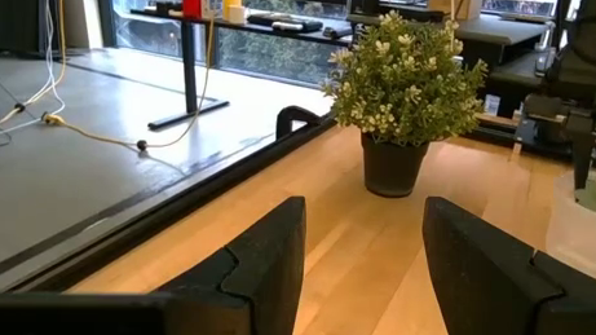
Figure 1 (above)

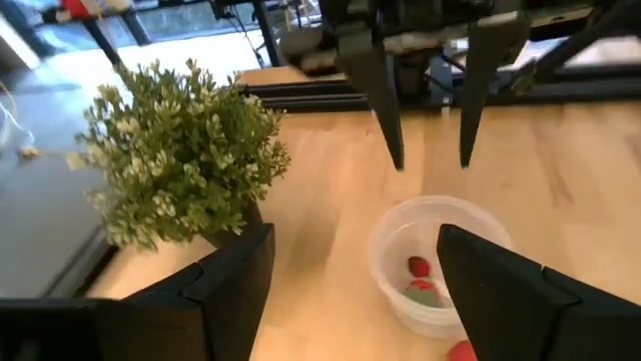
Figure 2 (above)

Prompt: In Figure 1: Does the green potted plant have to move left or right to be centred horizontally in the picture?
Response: left

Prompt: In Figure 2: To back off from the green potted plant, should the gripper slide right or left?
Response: right

